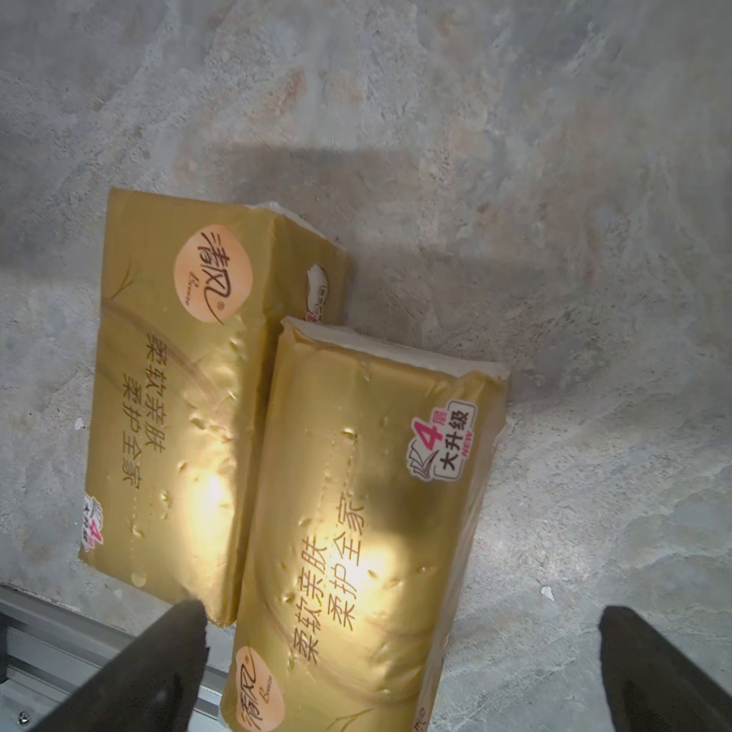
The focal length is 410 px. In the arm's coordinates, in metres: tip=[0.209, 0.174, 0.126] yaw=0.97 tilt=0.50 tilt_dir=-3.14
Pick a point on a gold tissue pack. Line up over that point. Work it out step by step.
Gold tissue pack: at (383, 418)
Where the gripper would land: (438, 549)
Error right in the picture ≈ -0.017 m
Error up in the picture ≈ 0.039 m
Picture right, in the arm's axes = (cos(yaw), sin(yaw)) = (cos(0.97), sin(0.97)) = (0.565, 0.825)
Picture up, in the arm's axes = (-sin(yaw), cos(yaw)) = (-0.825, 0.565)
Move = error right * picture right + error up * picture up = -0.017 * (0.565, 0.825) + 0.039 * (-0.825, 0.565) = (-0.042, 0.008) m
Goal = tip + move = (0.209, 0.174) + (-0.042, 0.008) = (0.167, 0.182) m
Distance to move = sqrt((-0.042)^2 + 0.008^2) = 0.043 m
Lined up already (within 0.02 m)? 0.043 >= 0.02, so no
